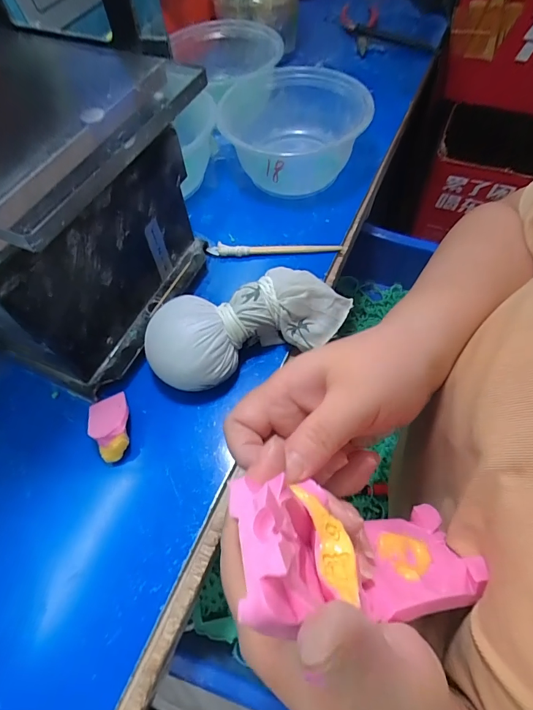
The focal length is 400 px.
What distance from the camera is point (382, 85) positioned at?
1.582 ft

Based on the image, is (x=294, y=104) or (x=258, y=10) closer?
(x=294, y=104)

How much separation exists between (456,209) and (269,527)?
23.99 inches

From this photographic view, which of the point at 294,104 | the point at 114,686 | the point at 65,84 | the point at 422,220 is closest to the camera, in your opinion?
the point at 114,686

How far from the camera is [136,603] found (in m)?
0.22

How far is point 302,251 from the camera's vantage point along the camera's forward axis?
0.34 meters

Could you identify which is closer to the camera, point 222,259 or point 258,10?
point 222,259

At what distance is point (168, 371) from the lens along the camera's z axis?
0.26 metres

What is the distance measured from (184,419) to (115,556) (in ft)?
0.29

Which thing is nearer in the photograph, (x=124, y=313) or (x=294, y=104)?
(x=124, y=313)

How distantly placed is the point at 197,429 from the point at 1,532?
13.0 cm

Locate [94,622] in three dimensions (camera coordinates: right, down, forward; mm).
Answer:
(-94, 147, 218)

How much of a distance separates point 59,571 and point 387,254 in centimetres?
42.0

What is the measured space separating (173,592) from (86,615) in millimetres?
49

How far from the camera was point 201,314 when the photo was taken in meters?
0.26

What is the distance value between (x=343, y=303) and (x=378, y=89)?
335 millimetres

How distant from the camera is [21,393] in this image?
11.22 inches

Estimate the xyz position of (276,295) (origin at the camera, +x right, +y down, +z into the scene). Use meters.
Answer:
(0.007, -0.041, 0.273)

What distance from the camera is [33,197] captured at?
0.17m

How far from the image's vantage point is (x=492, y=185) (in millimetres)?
544

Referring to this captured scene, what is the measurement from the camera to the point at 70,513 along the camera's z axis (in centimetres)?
24.5

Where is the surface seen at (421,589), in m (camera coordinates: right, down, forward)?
(0.069, 0.104, 0.176)

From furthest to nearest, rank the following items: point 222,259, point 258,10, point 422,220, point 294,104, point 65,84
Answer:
point 422,220
point 258,10
point 294,104
point 222,259
point 65,84
